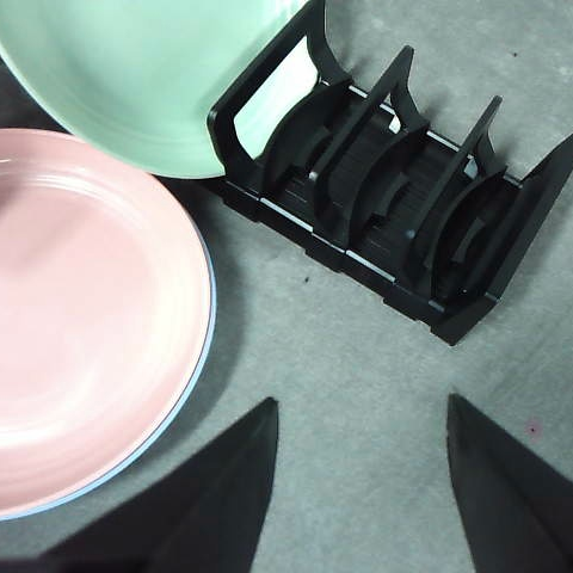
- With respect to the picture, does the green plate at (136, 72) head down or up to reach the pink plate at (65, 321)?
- Down
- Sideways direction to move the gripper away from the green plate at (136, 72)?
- Right
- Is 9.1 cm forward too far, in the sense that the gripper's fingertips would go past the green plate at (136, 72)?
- Nope
